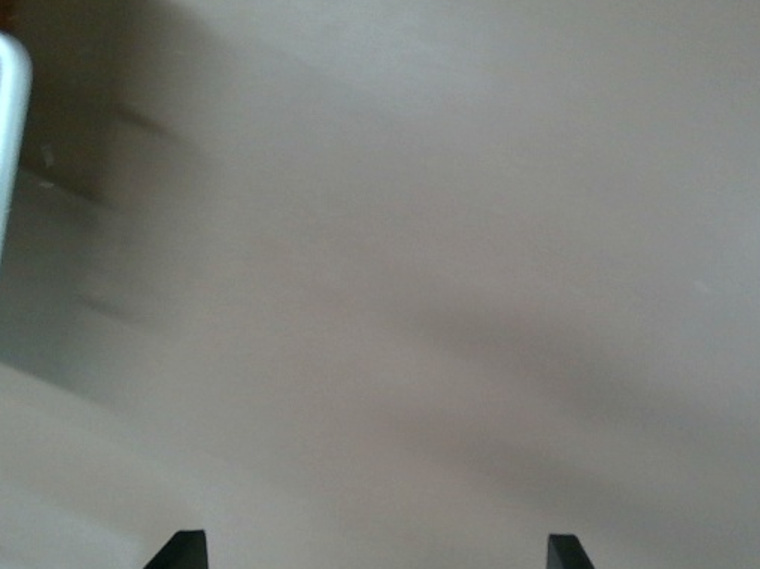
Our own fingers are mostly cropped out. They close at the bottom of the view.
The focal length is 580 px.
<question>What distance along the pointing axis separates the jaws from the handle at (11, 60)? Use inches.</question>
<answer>7.2 inches</answer>
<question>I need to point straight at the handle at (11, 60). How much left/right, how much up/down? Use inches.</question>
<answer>8.6 inches left / 7.7 inches up</answer>
